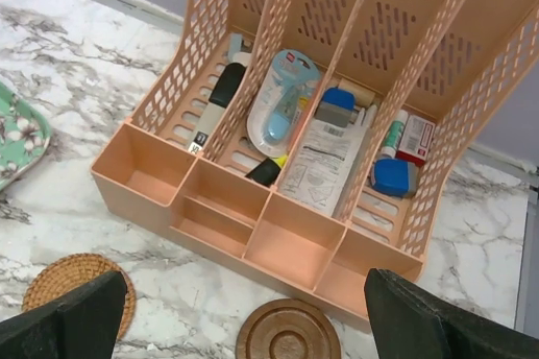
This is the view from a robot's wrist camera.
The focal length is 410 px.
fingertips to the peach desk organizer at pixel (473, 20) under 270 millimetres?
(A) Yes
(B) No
B

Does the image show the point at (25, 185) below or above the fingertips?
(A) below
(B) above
B

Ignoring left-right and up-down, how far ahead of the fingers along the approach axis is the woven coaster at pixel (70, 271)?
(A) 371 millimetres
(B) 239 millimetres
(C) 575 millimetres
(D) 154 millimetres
D

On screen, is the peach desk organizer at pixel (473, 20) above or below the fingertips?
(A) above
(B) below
A

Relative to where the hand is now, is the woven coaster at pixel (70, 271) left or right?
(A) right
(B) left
B

